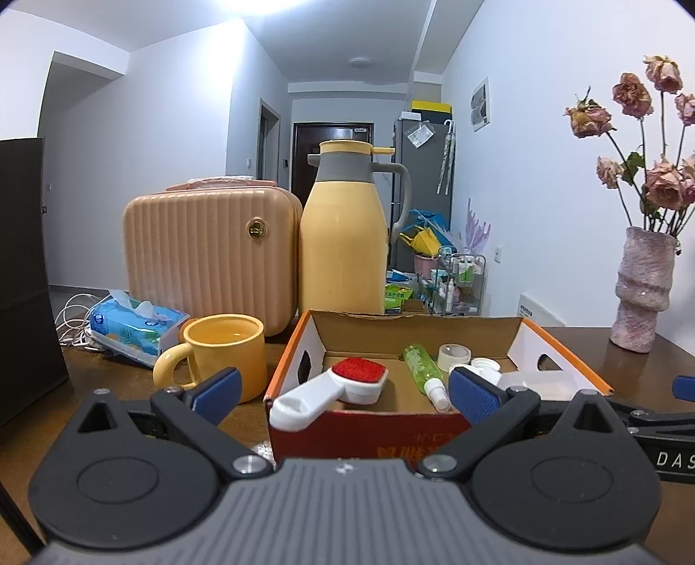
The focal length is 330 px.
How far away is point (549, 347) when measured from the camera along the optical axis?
36.0 cm

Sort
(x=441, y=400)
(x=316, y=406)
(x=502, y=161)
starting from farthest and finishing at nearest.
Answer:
1. (x=502, y=161)
2. (x=441, y=400)
3. (x=316, y=406)

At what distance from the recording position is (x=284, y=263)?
18.36 inches

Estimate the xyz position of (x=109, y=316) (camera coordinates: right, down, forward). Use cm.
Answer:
(-33.4, 3.7, 36.9)

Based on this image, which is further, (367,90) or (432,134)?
(367,90)

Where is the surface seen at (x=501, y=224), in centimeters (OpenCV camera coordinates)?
(91.1, -38.9, 172.4)

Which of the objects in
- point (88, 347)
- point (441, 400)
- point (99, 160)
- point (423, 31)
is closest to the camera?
point (441, 400)

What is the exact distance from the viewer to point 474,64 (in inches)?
75.55

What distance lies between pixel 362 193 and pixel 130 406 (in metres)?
0.428

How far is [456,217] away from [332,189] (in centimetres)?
249.5

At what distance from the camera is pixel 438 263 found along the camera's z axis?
90.79 inches

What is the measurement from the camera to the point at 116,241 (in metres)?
2.673

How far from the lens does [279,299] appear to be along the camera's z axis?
47.7 centimetres

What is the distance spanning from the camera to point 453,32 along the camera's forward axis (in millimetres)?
2048

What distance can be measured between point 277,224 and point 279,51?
11.958 ft

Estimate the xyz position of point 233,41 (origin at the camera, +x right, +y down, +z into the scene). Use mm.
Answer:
(-1010, -2229, 2138)

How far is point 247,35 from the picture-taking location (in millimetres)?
2308

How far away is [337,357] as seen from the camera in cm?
45.8

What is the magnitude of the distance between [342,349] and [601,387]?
1.130ft

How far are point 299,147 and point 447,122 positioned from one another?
2471 millimetres

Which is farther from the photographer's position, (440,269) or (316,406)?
(440,269)

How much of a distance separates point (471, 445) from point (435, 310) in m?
2.263

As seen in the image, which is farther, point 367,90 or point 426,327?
point 367,90
